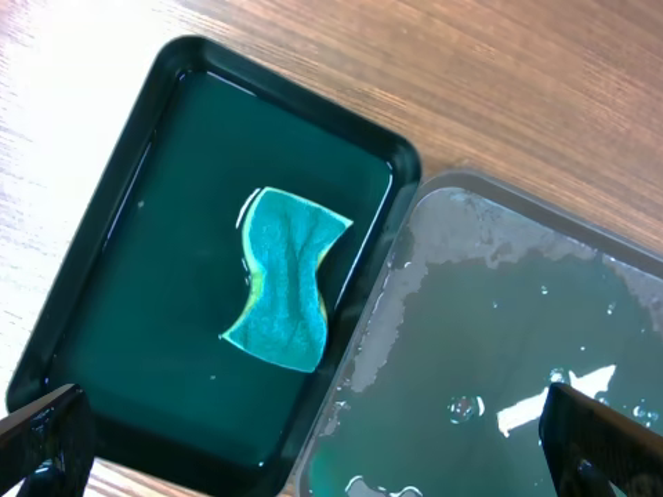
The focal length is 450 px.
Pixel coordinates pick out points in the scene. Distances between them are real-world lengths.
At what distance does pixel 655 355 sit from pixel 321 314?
0.984ft

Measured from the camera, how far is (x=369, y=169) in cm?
33.5

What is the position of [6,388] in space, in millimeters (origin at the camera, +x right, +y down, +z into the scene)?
(-223, 96, 298)

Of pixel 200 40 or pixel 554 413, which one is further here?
pixel 200 40

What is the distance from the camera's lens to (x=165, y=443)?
31.5cm

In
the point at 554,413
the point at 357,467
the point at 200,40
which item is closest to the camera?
the point at 554,413

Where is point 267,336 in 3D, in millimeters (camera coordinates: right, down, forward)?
(-43, 58, 297)

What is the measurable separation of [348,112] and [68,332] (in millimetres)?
242

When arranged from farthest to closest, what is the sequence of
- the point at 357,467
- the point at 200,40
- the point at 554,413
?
the point at 357,467 > the point at 200,40 > the point at 554,413

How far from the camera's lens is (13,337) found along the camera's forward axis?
0.976 ft

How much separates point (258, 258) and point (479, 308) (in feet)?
0.592

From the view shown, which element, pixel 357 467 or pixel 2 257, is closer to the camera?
pixel 2 257

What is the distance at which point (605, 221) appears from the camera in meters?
0.376

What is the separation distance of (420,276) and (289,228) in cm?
11.4

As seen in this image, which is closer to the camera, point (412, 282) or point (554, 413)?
point (554, 413)

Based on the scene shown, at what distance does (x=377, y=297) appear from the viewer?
1.119ft

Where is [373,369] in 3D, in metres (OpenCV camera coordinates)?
(0.032, 0.092, 0.343)

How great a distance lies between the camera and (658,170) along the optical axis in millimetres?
383

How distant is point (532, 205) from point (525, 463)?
0.696 feet

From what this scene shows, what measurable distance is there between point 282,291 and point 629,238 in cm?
29.6

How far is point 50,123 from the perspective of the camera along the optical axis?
0.297m

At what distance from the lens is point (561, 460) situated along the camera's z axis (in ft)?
0.300

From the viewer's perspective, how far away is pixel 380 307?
1.122 feet
